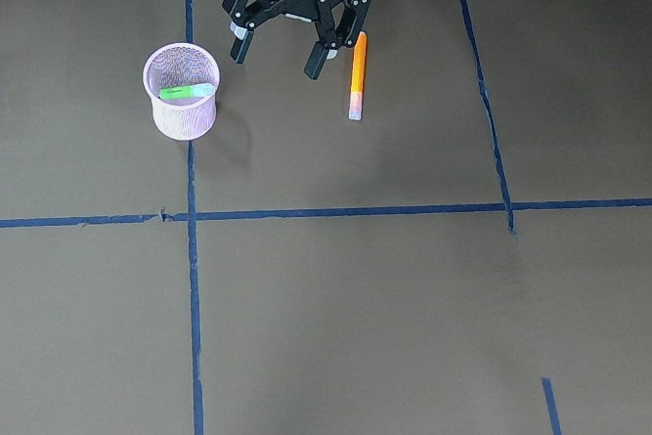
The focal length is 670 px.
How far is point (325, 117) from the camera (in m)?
0.90
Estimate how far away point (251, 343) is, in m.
0.78
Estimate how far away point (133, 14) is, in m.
0.95
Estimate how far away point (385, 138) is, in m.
0.89
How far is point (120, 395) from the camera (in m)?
0.75
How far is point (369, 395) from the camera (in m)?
0.76
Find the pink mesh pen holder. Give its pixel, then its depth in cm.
(180, 77), 89.6 cm
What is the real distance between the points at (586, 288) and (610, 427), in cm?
15.4
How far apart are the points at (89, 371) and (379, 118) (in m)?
0.48
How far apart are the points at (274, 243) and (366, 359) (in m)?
0.17
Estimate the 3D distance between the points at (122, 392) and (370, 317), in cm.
29.6
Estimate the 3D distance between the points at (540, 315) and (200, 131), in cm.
47.0
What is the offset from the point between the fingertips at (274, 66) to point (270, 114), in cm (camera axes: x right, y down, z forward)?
0.4, 4.5, 17.7
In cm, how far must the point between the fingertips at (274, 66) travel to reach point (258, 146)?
18.6
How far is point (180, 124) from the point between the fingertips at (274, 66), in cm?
18.6
